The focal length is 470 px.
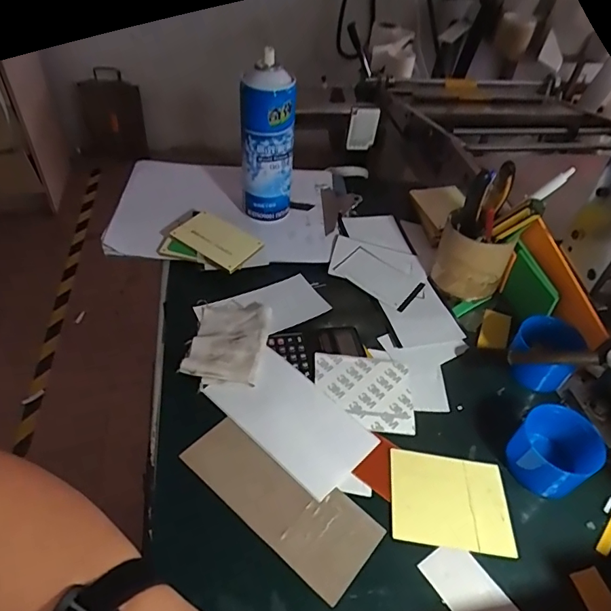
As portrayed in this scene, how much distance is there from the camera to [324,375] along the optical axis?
0.47 meters

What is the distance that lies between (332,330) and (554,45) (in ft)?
5.66

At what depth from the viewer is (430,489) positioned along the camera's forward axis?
0.41 metres

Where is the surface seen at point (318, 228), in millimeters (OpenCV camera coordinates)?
(17, -102, 624)

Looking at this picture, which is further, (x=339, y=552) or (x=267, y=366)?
(x=267, y=366)

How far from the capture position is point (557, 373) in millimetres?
484

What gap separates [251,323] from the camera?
50.4 centimetres

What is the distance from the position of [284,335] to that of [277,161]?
214mm

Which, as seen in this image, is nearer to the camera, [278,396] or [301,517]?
[301,517]

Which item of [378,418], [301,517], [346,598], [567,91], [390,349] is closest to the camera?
[346,598]

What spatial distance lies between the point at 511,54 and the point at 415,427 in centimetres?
184.5

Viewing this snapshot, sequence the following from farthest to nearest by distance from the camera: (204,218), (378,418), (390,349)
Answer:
(204,218) → (390,349) → (378,418)

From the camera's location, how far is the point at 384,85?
996 mm

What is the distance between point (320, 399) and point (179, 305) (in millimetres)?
197

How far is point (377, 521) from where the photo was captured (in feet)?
1.26

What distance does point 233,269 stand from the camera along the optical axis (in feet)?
1.83

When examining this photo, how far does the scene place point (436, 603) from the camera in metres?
0.35

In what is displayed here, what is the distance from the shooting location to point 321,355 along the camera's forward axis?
1.591ft

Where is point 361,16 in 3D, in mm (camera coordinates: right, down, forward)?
(234, -1206, 1969)

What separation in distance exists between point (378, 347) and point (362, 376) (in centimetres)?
5.0

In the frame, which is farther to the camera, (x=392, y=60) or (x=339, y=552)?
(x=392, y=60)

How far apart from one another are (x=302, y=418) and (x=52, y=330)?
1400 millimetres

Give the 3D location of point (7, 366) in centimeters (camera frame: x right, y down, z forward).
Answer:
(-96.2, 19.8, 152.2)
